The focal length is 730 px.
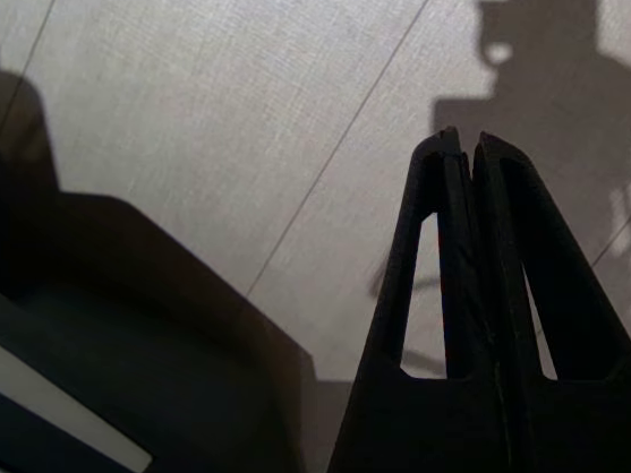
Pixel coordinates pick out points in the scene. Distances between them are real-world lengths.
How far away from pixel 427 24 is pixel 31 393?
0.968ft

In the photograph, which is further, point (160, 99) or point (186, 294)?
point (186, 294)

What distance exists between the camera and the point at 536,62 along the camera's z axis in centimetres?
44.7

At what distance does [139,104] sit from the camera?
0.497 metres

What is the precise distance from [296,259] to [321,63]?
0.145m

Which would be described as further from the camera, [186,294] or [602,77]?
[186,294]

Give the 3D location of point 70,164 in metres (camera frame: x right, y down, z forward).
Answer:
(-0.164, -0.050, 0.523)

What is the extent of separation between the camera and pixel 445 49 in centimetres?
45.1

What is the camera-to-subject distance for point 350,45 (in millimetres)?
459

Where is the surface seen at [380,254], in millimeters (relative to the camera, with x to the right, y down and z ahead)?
(48, 12, 528)

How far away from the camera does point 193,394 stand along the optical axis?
0.458 meters

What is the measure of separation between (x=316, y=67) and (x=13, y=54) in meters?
0.196

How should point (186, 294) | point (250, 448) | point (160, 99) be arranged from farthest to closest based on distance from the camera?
point (186, 294)
point (160, 99)
point (250, 448)

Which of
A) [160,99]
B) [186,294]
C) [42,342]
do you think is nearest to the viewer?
[42,342]

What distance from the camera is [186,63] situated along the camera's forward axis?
479 millimetres

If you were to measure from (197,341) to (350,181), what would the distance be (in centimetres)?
15.7

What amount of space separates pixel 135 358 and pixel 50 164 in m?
0.155

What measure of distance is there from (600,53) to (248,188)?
25.0cm

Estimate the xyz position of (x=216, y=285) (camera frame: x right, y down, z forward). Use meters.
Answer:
(-0.069, 0.035, 0.553)

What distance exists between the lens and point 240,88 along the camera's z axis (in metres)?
0.483

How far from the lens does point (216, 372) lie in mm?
503

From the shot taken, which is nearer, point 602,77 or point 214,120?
point 602,77

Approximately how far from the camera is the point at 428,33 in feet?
1.471
